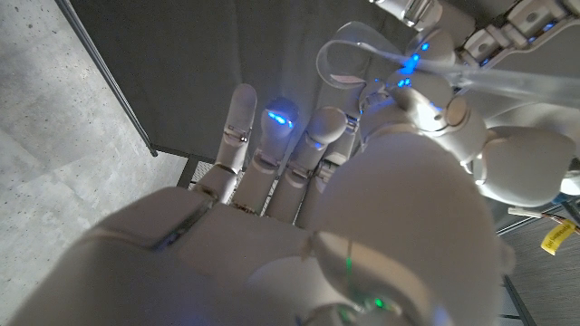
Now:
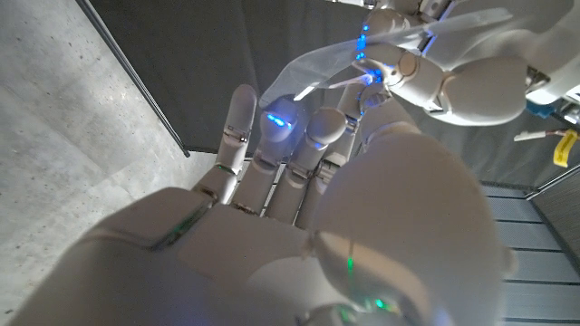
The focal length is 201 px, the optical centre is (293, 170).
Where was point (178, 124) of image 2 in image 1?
[148, 120]
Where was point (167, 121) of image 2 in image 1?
[133, 115]
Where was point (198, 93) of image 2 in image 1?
[174, 92]
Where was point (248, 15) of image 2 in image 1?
[242, 23]
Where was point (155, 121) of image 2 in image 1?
[120, 112]
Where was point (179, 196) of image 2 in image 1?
on the gripper
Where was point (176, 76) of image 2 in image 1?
[150, 70]
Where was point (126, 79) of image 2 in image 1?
[88, 60]
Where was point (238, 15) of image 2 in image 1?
[231, 21]
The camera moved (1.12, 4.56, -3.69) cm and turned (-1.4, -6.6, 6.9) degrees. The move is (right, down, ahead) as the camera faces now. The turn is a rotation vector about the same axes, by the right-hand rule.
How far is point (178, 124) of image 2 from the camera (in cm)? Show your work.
Match in image 1: (148, 120)
Lens distortion: small
With the camera's turn undone = (148, 120) rotated by (1.4, 6.6, -6.9) degrees = (175, 134)
Shift in y = 134 - 124 = 10 px
Pixels from centre = 134 - 170 = -36 px
Depth = (focal length × move down - pixels from centre × move ahead) / shift = (201 × 4.56 - (-36) × (-3.69)) / 10 = (916.56 - 132.84) / 10 = 783.72 / 10 = 78.4 cm
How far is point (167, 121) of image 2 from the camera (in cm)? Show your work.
Match in image 1: (133, 115)
Lens distortion: small
With the camera's turn undone = (133, 115) rotated by (1.4, 6.6, -6.9) degrees = (162, 131)
Shift in y = 131 - 121 = 10 px
Pixels from centre = 131 - 170 = -39 px
Depth = (focal length × move down - pixels from centre × move ahead) / shift = (201 × 4.56 - (-39) × (-3.69)) / 10 = (916.56 - 143.91) / 10 = 772.65 / 10 = 77.3 cm
